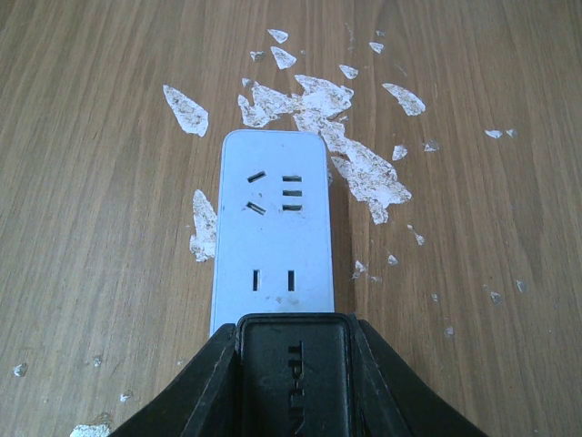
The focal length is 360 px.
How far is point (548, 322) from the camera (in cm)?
16.1
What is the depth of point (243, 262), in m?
0.13
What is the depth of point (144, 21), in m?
0.20
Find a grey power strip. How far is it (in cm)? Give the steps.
Location: (274, 231)
Endpoints: (217, 232), (330, 232)
Span in pixels = 330 - 217 = 113 px
True span: about 4.3 cm
Distance = focal length * true span / span in pixels = 360 * 4.3 / 113 = 13.7 cm
